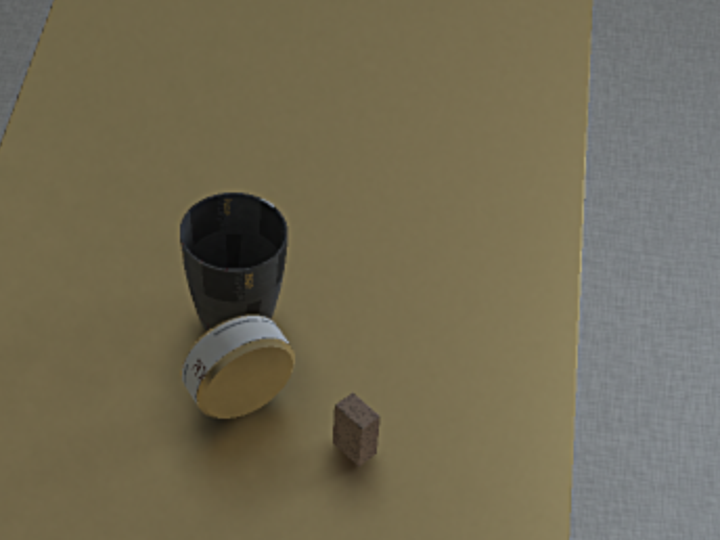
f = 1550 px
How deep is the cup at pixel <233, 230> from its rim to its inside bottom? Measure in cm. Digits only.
9.8
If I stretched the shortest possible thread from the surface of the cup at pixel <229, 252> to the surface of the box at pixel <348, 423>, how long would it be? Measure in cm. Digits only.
11.1
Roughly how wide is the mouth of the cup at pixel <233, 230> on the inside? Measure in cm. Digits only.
8.1
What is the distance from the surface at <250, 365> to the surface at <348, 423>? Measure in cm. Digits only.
8.7
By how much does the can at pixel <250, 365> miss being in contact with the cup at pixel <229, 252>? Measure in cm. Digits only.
2.4
